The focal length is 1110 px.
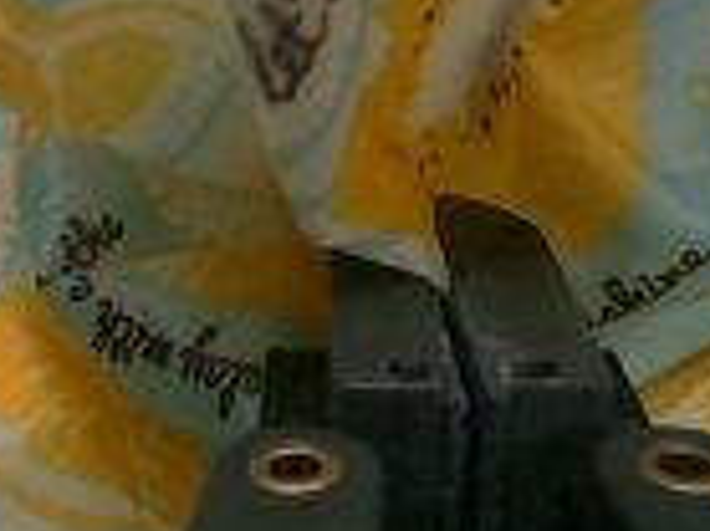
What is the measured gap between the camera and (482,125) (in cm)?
10.5

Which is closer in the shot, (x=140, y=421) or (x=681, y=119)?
(x=681, y=119)

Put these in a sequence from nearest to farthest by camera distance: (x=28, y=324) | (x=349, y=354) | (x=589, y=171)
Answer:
(x=349, y=354)
(x=589, y=171)
(x=28, y=324)

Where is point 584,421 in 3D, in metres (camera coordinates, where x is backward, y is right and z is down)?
(-0.079, 0.016, 0.011)

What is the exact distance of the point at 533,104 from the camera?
103 millimetres

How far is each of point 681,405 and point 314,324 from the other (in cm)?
4.7

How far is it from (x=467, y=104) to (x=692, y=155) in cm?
2.2

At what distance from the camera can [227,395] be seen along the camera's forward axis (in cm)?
11.7

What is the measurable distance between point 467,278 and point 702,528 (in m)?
0.03

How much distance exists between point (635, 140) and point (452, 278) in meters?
0.02

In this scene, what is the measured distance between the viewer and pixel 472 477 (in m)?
0.08

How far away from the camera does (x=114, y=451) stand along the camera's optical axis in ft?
0.40

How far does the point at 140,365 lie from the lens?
12.1 centimetres

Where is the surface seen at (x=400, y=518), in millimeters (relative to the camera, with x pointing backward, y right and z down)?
(-80, 3, 18)

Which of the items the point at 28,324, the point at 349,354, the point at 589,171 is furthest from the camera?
the point at 28,324

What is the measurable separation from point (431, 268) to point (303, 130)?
0.02 meters

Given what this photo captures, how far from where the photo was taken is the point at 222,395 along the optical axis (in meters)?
0.12

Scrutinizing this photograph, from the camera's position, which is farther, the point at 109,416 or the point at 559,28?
the point at 109,416

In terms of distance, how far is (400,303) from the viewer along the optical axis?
91 millimetres

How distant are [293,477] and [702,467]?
2.7 centimetres

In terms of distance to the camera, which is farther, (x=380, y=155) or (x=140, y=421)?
(x=140, y=421)

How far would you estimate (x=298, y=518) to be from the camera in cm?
6.7

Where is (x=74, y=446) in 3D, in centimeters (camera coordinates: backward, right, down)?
(-12.0, -3.1, 2.0)
